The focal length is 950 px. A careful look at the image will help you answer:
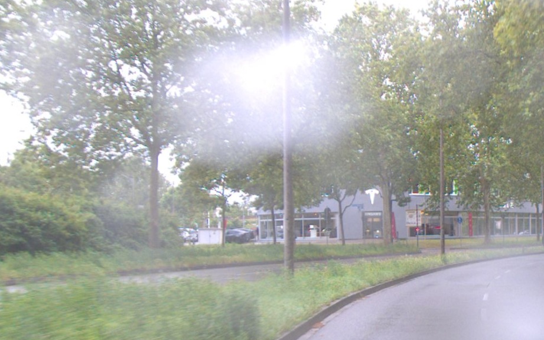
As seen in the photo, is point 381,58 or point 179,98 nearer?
point 179,98

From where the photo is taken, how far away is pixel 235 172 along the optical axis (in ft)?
173

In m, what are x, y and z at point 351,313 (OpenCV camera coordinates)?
(1.60, 2.76, 19.21)

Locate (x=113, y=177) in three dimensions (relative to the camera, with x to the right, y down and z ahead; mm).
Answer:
(-7214, 363, 45136)

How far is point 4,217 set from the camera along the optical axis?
45363 millimetres

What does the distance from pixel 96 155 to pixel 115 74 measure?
5.31 metres

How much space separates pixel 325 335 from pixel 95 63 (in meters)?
30.9

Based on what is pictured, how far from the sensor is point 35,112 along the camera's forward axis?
38.5 metres

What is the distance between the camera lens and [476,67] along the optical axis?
33.3 meters

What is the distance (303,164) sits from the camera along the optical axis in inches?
2368

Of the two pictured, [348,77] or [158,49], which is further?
[348,77]

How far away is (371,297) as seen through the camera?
2400 cm

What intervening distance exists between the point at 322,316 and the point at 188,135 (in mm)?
21757

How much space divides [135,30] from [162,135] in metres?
4.24

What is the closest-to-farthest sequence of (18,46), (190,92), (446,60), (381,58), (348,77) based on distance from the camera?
1. (18,46)
2. (446,60)
3. (190,92)
4. (348,77)
5. (381,58)

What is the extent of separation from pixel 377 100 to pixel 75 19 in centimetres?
2348

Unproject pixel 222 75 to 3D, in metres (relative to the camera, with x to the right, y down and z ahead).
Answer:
(-1.94, -3.57, 39.18)

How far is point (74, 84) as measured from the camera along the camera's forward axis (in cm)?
3894

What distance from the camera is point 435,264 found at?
42.2 meters

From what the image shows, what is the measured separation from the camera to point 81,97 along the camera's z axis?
1485 inches

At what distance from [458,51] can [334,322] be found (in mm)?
18104

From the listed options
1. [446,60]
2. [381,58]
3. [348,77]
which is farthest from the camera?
[381,58]

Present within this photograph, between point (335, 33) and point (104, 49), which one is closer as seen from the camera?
point (104, 49)
